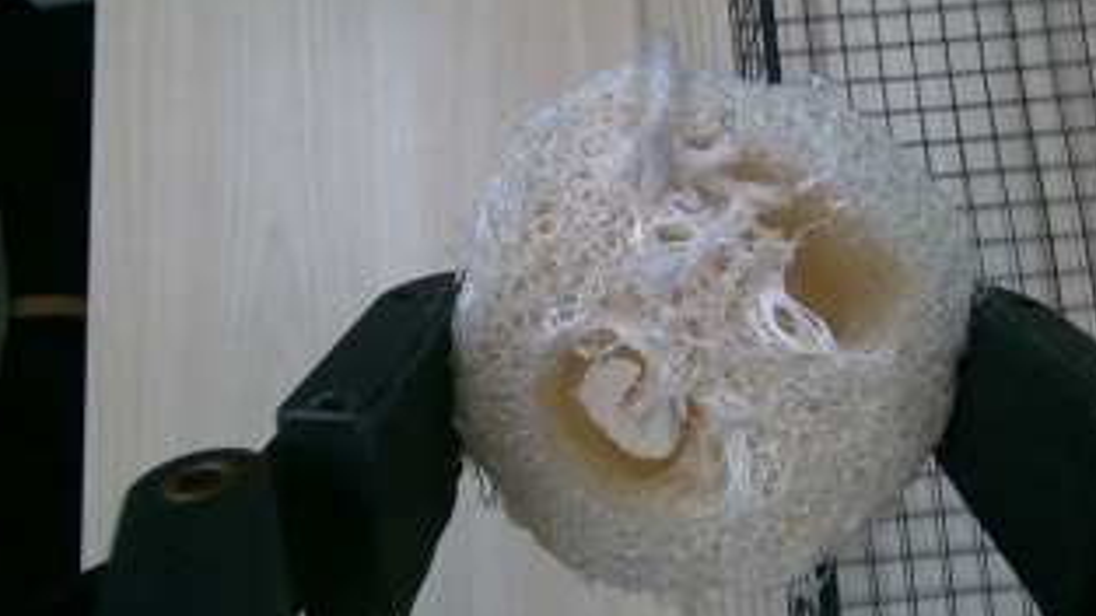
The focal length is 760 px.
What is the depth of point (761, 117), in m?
0.069
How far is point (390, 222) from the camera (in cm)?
28.1
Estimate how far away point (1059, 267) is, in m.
0.271
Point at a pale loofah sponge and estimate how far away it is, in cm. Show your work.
Pixel: (716, 288)
Edges: (637, 586), (773, 89)
Span in pixels = √((773 − 637)² + (586 − 89)²) = 515 px
Actual span ≈ 4.8 cm
Distance = focal length × actual span ÷ span in pixels = 760 × 4.8 ÷ 515 = 7.1 cm
